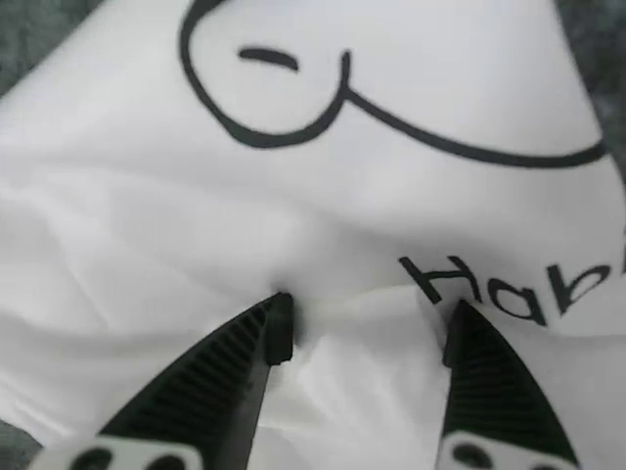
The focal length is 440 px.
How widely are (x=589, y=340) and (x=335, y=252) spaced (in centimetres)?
7.6

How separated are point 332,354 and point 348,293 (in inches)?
0.91

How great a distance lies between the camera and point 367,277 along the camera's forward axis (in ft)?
0.395

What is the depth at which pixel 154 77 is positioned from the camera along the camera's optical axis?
0.316ft

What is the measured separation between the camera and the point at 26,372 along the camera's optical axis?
15.0cm

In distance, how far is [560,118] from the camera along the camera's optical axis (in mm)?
94

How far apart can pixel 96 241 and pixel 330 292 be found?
0.065 m

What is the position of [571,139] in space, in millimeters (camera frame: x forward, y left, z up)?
(96, -54, 21)

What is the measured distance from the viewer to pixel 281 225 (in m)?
0.114

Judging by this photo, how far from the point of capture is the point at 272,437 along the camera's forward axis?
0.159 m

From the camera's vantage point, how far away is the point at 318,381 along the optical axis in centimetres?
14.0

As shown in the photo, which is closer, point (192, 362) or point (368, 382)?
point (192, 362)

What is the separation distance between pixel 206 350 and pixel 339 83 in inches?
2.61

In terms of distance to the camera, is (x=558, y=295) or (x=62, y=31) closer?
(x=62, y=31)

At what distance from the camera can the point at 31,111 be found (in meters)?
0.101

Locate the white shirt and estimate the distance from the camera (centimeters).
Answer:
(294, 176), 10.7 centimeters

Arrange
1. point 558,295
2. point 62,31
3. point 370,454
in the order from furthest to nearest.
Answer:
1. point 370,454
2. point 558,295
3. point 62,31

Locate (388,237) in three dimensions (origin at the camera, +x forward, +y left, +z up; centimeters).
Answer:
(11.2, -1.7, -0.1)
